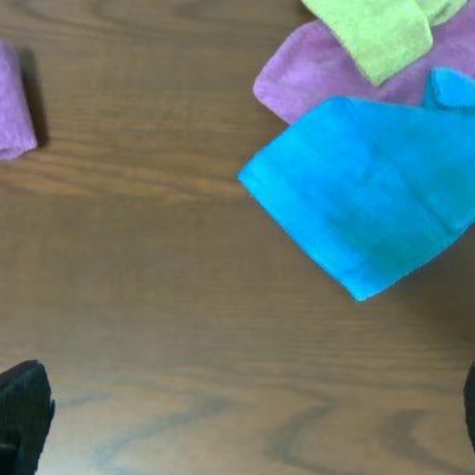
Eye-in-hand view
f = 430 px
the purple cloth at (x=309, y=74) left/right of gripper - Right
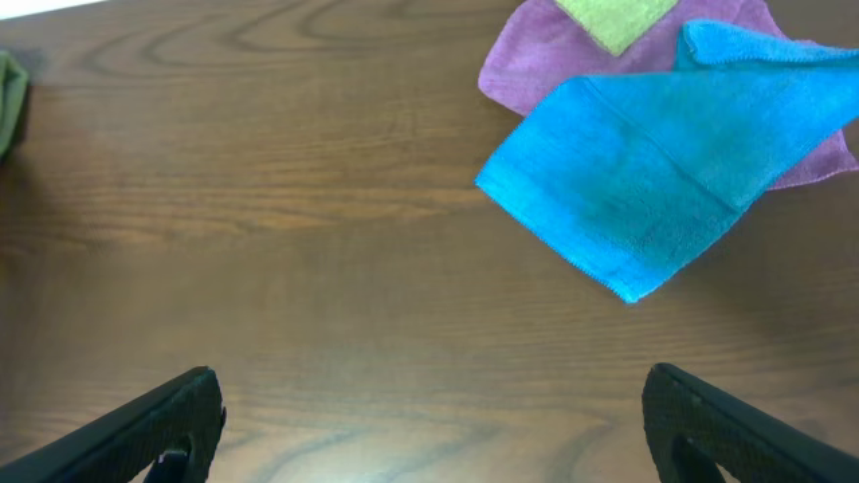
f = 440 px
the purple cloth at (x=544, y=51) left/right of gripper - Right
